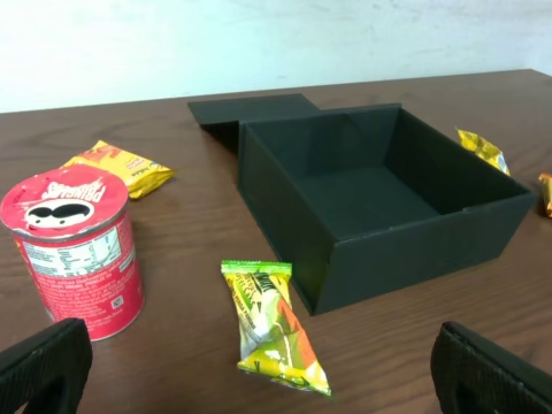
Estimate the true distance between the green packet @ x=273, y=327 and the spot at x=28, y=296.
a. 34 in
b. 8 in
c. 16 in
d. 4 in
b. 8 in
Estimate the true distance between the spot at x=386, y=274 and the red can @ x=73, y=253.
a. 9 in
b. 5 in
a. 9 in
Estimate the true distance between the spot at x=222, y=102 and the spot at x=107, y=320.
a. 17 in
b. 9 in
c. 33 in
a. 17 in
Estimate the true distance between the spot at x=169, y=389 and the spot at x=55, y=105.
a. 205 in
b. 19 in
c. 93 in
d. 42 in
b. 19 in
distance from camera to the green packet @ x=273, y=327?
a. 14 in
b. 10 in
b. 10 in
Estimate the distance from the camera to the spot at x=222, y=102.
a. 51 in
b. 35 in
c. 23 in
c. 23 in
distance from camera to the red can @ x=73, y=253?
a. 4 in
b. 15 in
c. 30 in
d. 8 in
d. 8 in
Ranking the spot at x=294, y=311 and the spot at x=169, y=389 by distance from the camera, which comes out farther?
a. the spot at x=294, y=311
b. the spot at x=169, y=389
a. the spot at x=294, y=311
